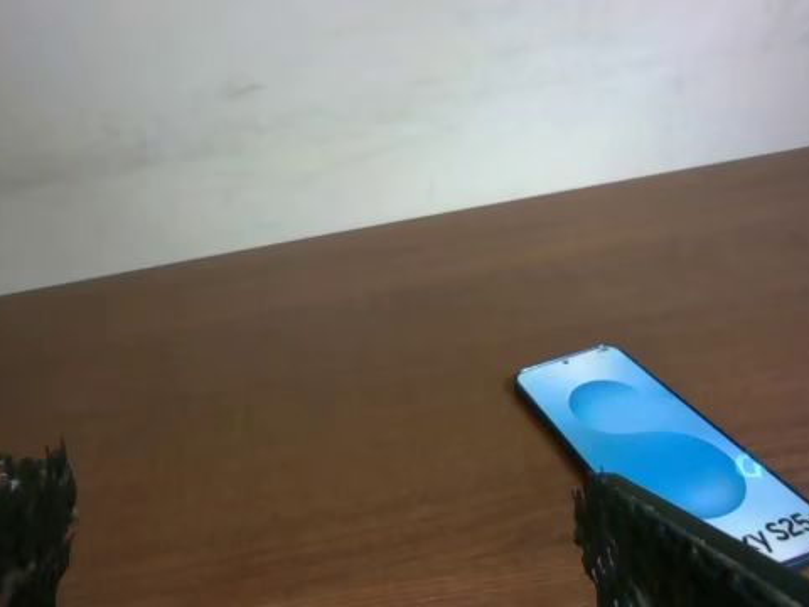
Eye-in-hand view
Compared with the fingertips, the phone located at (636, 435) sits off to the side by 16.5 cm to the right.
Looking down the gripper's axis, the fingertips are behind the phone by 16.5 cm.
